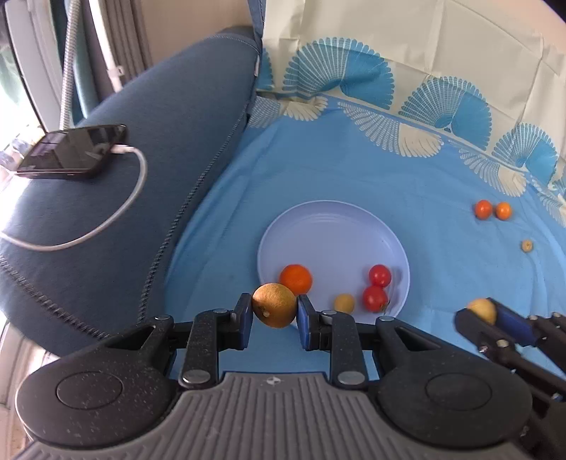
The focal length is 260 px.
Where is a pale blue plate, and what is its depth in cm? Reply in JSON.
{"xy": [339, 240], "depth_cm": 34.8}
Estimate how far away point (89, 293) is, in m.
0.183
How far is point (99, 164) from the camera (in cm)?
19.9
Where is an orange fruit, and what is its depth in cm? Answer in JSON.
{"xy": [295, 277], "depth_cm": 29.3}
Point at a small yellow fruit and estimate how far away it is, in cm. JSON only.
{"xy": [274, 302], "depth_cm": 12.8}
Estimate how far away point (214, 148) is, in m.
0.391
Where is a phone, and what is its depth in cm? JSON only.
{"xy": [69, 154], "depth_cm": 20.3}
